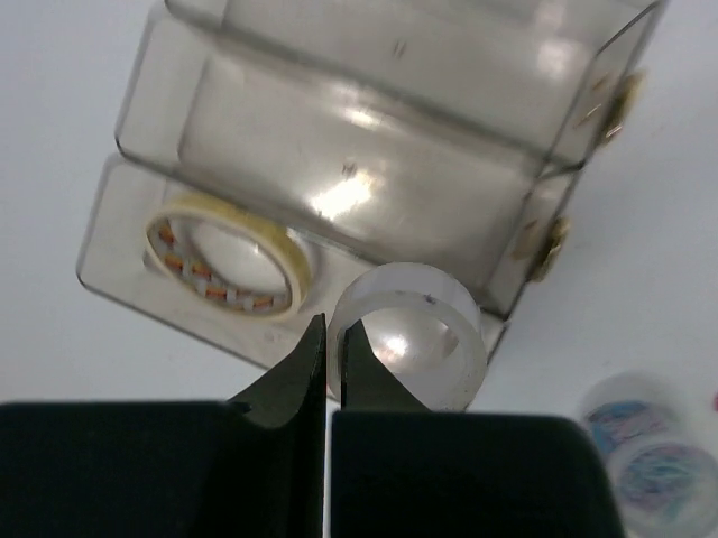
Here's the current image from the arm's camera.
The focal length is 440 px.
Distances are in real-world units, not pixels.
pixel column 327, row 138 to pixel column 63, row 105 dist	17 centimeters
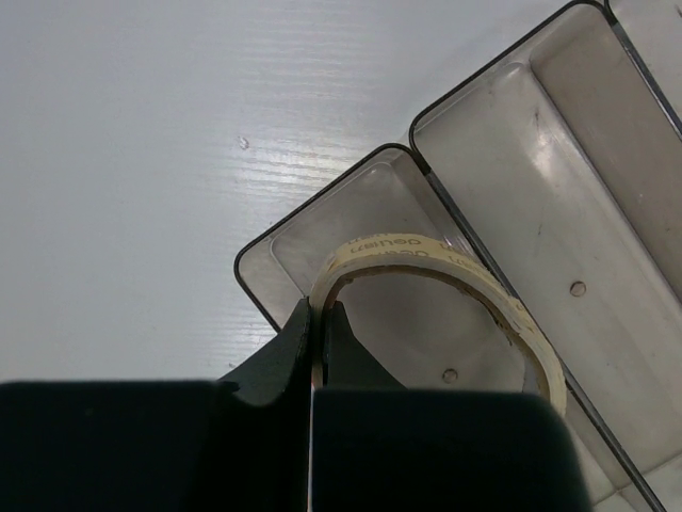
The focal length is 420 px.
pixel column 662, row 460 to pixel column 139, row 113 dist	32 centimeters
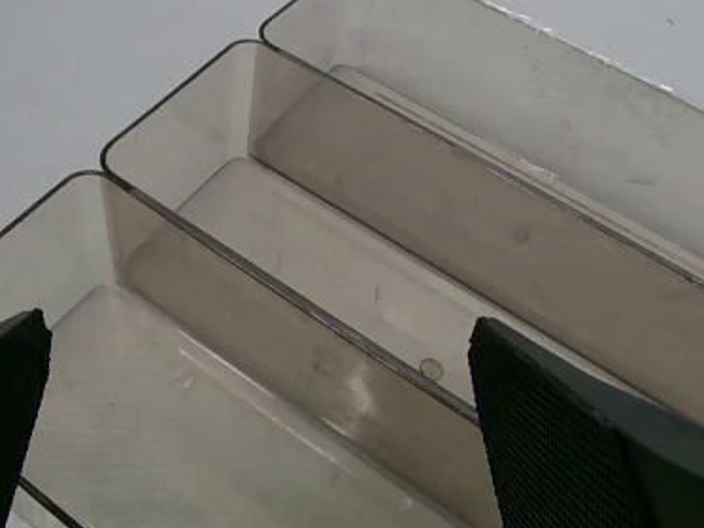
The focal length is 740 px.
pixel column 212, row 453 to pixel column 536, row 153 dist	19 centimeters
